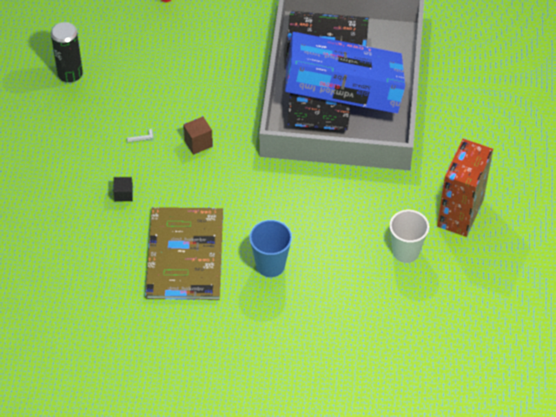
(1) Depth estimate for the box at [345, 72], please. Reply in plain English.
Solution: Its depth is about 3.07 m.
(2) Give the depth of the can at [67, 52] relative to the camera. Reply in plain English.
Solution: Maybe 3.18 m.
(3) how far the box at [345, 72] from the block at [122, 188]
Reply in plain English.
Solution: Looks like 0.49 m.
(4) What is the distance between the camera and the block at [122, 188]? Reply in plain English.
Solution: Estimated at 3.06 m.
